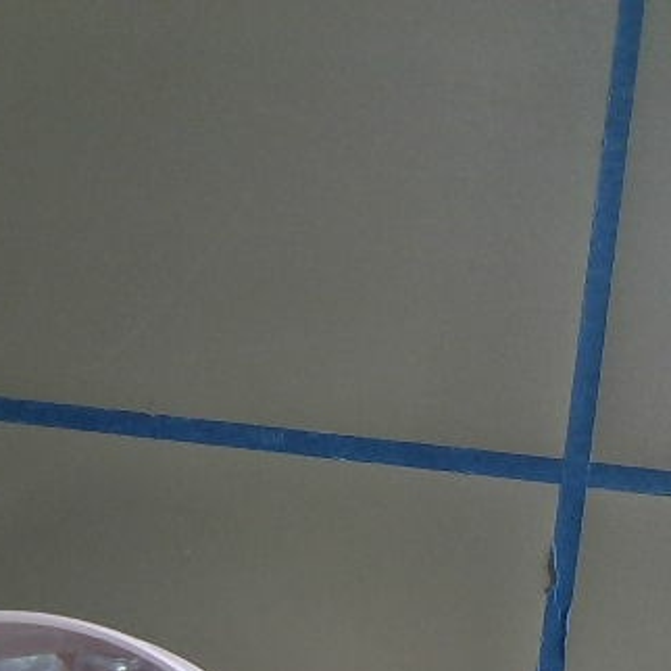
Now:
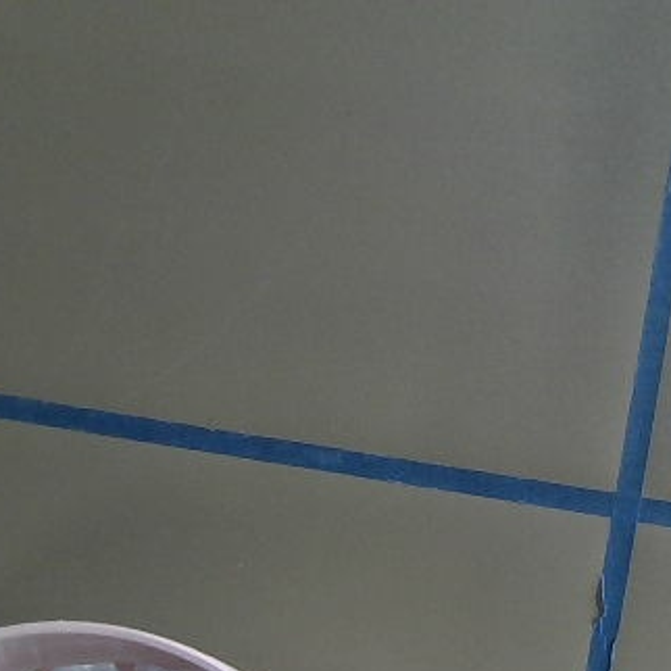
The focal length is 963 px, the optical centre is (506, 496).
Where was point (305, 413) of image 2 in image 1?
[245, 393]
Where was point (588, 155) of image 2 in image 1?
[521, 114]
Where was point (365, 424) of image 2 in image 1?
[306, 401]
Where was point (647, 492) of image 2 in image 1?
[595, 457]
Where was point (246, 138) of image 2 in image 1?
[174, 116]
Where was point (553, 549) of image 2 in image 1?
[502, 519]
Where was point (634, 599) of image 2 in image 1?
[587, 565]
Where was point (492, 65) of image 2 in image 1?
[420, 28]
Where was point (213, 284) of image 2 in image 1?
[147, 267]
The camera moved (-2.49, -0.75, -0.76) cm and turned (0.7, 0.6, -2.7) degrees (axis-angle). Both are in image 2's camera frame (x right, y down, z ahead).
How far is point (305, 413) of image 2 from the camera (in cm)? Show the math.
In image 1: (245, 393)
Lens distortion: small
Corrected for the turn = (245, 393) rotated by (-0.7, -0.6, 2.7) degrees = (239, 392)
Shift in x = 239 - 305 = -66 px
Pixels from centre = 239 - 506 = -267 px
Depth = (focal length × move right - pixels from centre × move ahead) / shift = (963 × (-2.49) - (-267) × (-0.76)) / (-66) = (-2397.87 - 202.92) / (-66) = -2600.79 / (-66) = 39.4 cm
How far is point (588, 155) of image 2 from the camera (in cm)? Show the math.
In image 1: (521, 114)
Lens distortion: small
Corrected for the turn = (521, 114) rotated by (-0.7, -0.6, 2.7) degrees = (528, 129)
Shift in x = 528 - 588 = -60 px
Pixels from centre = 528 - 506 = 22 px
Depth = (focal length × move right - pixels from centre × move ahead) / shift = (963 × (-2.49) - 22 × (-0.76)) / (-60) = (-2397.87 - (-16.72)) / (-60) = -2381.15 / (-60) = 39.7 cm
